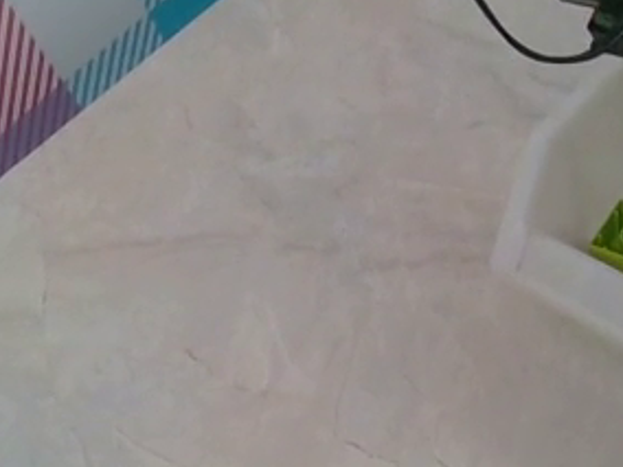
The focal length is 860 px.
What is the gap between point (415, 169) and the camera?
0.49 m

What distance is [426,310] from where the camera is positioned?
0.43m

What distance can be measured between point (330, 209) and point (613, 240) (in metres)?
0.16

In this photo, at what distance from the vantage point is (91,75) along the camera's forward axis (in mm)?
700

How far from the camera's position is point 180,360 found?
457 mm

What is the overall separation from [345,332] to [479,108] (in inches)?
6.45

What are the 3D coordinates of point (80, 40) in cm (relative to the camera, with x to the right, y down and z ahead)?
(-17.0, -14.1, 68.3)

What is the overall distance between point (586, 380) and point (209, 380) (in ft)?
0.62

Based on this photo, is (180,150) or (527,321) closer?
(527,321)

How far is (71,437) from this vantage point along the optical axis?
1.465 ft

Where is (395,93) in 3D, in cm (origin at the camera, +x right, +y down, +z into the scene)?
(5.2, -8.4, 53.9)

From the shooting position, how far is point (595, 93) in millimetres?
379

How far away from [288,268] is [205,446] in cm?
10.9

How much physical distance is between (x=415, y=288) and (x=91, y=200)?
0.765ft

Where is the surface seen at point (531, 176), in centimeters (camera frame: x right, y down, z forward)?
(9.6, -2.5, 37.4)

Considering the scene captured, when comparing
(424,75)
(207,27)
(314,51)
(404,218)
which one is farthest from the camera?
(207,27)

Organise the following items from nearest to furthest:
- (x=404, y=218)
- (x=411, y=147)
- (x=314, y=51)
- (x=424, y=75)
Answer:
(x=404, y=218) → (x=411, y=147) → (x=424, y=75) → (x=314, y=51)

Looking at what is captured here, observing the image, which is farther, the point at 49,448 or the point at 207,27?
the point at 207,27

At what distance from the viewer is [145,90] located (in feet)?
2.04

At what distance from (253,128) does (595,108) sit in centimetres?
24.1

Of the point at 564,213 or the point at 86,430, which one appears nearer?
the point at 564,213

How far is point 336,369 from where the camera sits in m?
0.42

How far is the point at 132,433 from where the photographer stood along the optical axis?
17.17 inches
